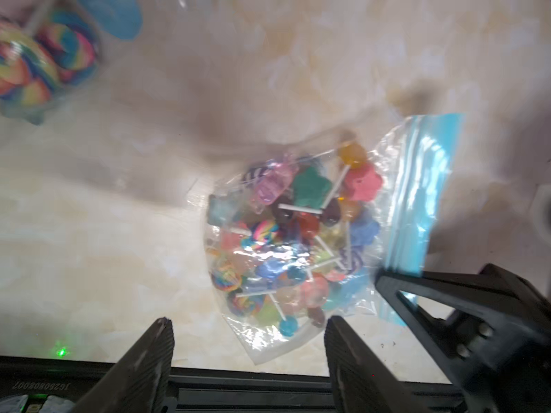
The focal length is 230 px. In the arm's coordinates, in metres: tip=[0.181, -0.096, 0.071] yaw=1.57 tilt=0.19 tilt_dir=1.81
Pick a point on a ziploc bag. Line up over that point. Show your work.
Ziploc bag: at (325, 213)
Spot straight below the gripper: (229, 254)
Offset right in the picture ≈ 0.057 m
Offset up in the picture ≈ 0.023 m
Picture right, in the arm's axes = (cos(yaw), sin(yaw)) = (cos(1.57), sin(1.57)) = (0.001, 1.000)
Picture up, in the arm's axes = (-sin(yaw), cos(yaw)) = (-1.000, 0.001)
Move = offset right × picture right + offset up × picture up = 0.057 × (0.001, 1.000) + 0.023 × (-1.000, 0.001) = (-0.023, 0.057) m
Goal = tip + move = (0.181, -0.096) + (-0.023, 0.057) = (0.158, -0.039) m
Length of the move = √((-0.023)² + 0.057²) = 0.061 m
Lined up to begin with (within 0.02 m)? 0.061 ≥ 0.02, so no
